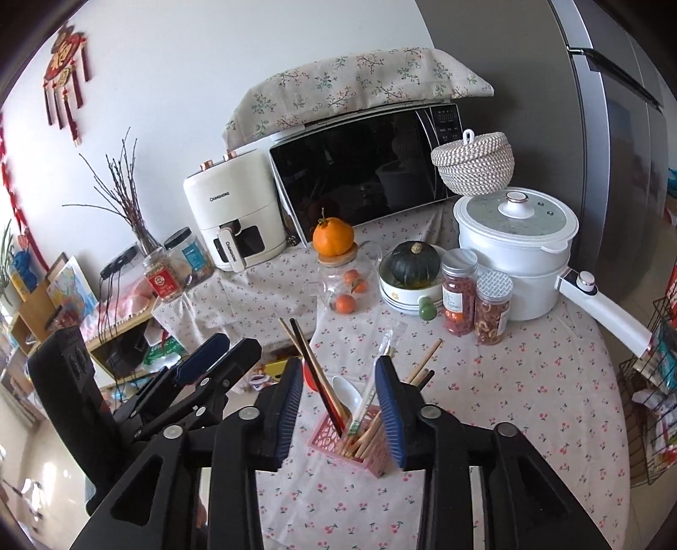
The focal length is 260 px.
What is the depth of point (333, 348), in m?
0.494
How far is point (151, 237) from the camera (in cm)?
74.7
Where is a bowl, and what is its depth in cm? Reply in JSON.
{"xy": [405, 296], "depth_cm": 45.8}
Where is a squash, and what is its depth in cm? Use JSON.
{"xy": [332, 235], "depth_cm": 46.8}
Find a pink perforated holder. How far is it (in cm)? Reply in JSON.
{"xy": [325, 438], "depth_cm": 28.5}
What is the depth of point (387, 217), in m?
0.642
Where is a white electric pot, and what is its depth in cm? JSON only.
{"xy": [520, 233], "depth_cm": 31.1}
